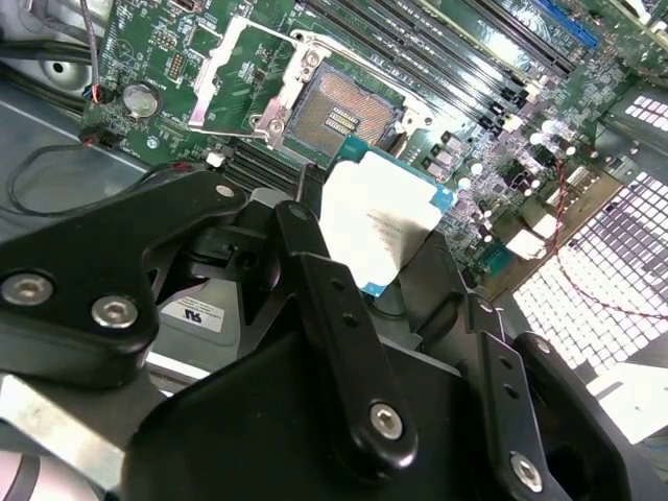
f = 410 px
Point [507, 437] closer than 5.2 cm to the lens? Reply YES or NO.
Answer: NO
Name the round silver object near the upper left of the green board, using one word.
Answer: Battery
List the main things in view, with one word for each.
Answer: Gripper, processor, socket, motherboard, battery, wires, screws, label
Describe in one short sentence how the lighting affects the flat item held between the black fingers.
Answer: Its pale top surface is overexposed and looks almost pure white.
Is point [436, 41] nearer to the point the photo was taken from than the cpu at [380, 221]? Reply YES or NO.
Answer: NO
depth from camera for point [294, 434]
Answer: 6.4 cm
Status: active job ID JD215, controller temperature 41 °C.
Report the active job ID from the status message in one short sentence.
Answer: The active job ID is JD215.
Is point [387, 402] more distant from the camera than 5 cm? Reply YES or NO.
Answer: YES
